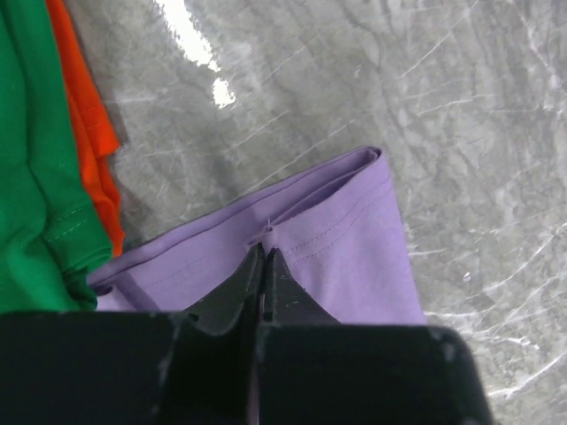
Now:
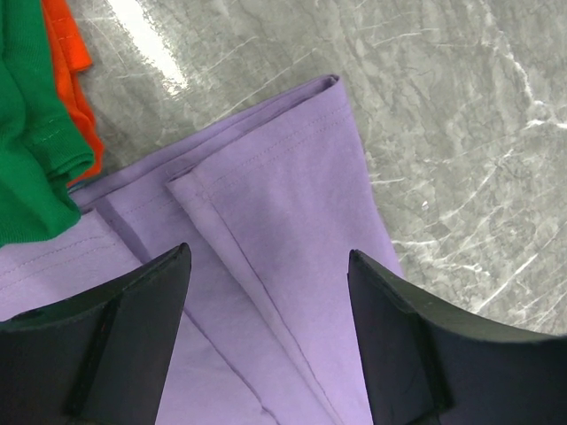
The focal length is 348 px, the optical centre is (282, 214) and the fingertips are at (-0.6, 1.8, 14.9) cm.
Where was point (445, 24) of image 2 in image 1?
[501, 89]
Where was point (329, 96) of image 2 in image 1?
[371, 172]
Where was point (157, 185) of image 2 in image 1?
[180, 259]
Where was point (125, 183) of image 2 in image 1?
[148, 258]
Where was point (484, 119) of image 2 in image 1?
[541, 186]
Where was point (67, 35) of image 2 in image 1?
[95, 124]
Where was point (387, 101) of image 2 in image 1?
[430, 171]
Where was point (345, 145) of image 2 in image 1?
[385, 222]
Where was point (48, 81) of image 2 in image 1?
[73, 172]
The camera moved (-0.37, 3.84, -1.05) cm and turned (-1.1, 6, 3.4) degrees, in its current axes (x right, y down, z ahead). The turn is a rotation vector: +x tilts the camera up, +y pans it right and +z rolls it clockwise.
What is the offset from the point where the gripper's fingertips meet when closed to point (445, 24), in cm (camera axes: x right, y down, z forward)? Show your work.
In image 1: (501, 89)
Lens distortion: small
Without the rotation = (501, 89) rotated by (1.1, -6, -3.4) degrees = (447, 78)
Disparity in y = 78 - 24 = 54 px
Pixels from centre = 78 - 214 = -136 px
Depth = (focal length * move down - pixels from centre * move ahead) / disparity = (348 * 3.84 - (-136) * (-1.05)) / 54 = (1336.32 - 142.8) / 54 = 1193.52 / 54 = 22.1 cm
Right of the camera ~ 10.6 cm
Down from the camera ~ -12.2 cm
Offset = (right, down, depth) - fingertips = (10.6, -12.2, 22.1) - (-0.6, 1.8, 14.9) = (11.2, -14.0, 7.2) cm
Is that point where the fingertips would close? no
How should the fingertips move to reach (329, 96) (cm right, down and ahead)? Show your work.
In image 1: (371, 172)
Lens distortion: small
Without the rotation = (371, 172) rotated by (1.1, -6, -3.4) degrees = (330, 162)
Disparity in y = 162 - 96 = 66 px
Pixels from centre = 162 - 214 = -52 px
Depth = (focal length * move down - pixels from centre * move ahead) / disparity = (348 * 3.84 - (-52) * (-1.05)) / 66 = (1336.32 - 54.6) / 66 = 1281.72 / 66 = 19.4 cm
Right of the camera = (x - centre x) * depth / focal length = (329 - 282) * 19.4 / 348 = 2.6 cm
Down from the camera = (y - centre y) * depth / focal length = (96 - 214) * 19.4 / 348 = -6.6 cm
Offset = (right, down, depth) - fingertips = (2.6, -6.6, 19.4) - (-0.6, 1.8, 14.9) = (3.2, -8.4, 4.5) cm
Is that point where the fingertips would close? no
